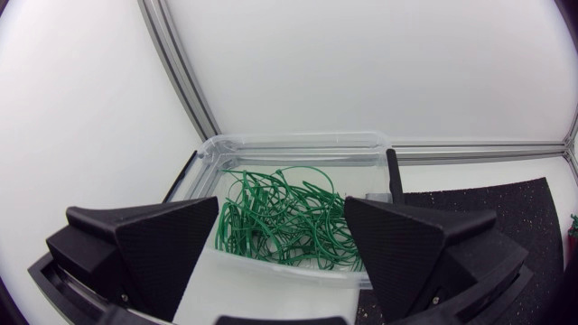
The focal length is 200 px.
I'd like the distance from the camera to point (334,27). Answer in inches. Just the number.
11.8
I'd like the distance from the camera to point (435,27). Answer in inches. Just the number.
9.2
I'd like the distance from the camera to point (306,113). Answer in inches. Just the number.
17.2
